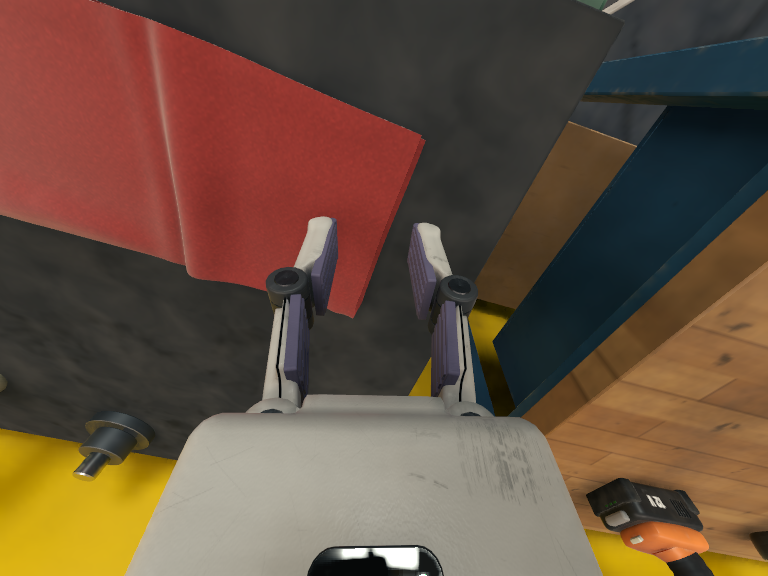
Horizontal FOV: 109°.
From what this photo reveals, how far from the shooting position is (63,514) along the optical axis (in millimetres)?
391

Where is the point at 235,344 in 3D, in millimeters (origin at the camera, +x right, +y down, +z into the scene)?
(-149, 57, 277)

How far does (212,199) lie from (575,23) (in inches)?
8.75

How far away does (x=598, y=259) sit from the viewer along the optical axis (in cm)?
49.7

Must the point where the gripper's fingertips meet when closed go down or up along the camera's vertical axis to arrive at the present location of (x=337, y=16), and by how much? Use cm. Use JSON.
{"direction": "up", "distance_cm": 11.7}

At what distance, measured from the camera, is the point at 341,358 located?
280 millimetres

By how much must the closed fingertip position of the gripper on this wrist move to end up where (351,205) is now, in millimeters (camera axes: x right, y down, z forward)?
(-17, -40, 51)

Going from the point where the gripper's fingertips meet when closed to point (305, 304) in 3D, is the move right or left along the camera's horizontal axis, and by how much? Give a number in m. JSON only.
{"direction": "left", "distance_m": 0.025}

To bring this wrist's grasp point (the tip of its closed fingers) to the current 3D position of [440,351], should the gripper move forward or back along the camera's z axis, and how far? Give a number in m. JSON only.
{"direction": "back", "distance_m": 0.043}

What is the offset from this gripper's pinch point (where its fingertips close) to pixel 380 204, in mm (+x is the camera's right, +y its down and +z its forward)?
(3, -40, 48)

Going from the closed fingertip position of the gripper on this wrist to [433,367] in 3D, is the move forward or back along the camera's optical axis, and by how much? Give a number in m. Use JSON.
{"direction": "back", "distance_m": 0.035}

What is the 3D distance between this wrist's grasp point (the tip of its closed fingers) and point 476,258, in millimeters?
102

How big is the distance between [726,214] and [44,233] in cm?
59.3

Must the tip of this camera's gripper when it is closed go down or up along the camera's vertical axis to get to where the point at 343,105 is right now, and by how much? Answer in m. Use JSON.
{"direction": "up", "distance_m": 0.086}

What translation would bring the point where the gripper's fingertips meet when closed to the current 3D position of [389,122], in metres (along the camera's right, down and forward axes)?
(0.008, -0.078, 0.020)

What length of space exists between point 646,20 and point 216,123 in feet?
3.892

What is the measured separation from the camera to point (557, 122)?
6.06 inches

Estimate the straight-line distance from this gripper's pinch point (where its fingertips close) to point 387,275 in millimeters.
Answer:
84

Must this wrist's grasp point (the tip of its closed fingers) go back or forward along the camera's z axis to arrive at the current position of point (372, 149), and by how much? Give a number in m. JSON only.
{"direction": "forward", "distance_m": 0.030}

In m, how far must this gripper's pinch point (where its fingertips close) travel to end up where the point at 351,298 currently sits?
0.100
